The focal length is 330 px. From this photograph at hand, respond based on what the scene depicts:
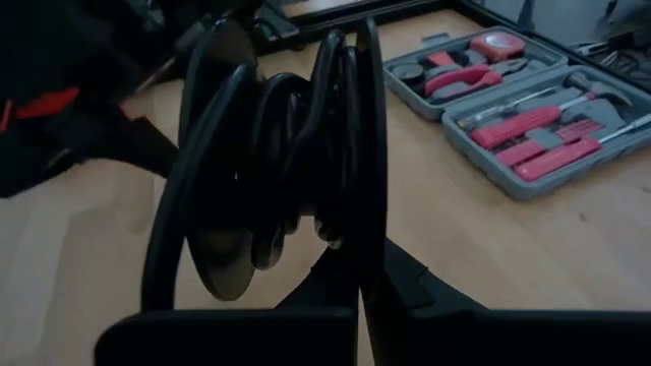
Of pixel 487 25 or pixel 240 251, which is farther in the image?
pixel 487 25

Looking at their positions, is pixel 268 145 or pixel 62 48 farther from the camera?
pixel 62 48

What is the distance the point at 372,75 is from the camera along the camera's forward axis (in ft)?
0.252

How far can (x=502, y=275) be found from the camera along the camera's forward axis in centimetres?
25.3

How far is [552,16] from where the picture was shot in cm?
229.6

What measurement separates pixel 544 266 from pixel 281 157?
25.5 centimetres

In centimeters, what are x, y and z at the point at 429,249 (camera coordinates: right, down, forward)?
(8.4, 5.4, 27.3)

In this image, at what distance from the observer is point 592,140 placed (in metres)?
0.305

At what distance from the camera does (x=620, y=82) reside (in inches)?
14.13

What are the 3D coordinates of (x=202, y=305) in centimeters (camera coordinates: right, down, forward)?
(-9.9, 9.6, 25.9)

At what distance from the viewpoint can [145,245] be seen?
11.90 inches

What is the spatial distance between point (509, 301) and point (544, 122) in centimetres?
20.1

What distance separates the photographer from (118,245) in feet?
1.001

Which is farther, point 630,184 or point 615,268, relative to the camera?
point 630,184

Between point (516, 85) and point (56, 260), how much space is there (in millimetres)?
506

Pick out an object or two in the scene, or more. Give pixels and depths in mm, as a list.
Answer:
- coil [276,173]: 88 mm

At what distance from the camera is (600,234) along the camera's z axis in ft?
0.877

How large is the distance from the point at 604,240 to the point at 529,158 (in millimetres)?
89
